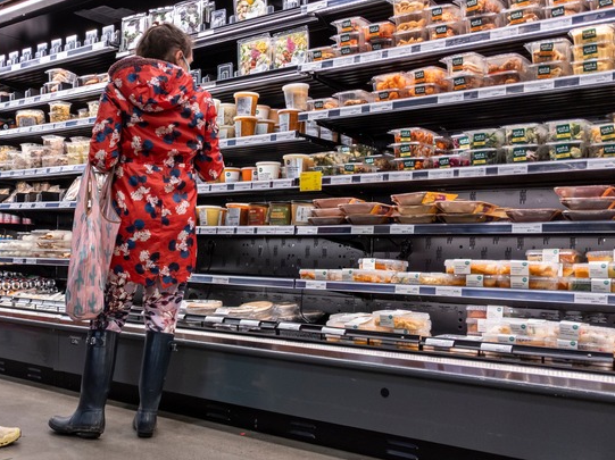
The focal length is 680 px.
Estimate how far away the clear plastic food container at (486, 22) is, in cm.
318.4
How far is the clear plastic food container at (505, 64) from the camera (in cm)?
310.7
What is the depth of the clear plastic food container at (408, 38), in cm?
341.0
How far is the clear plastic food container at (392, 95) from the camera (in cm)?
340.8
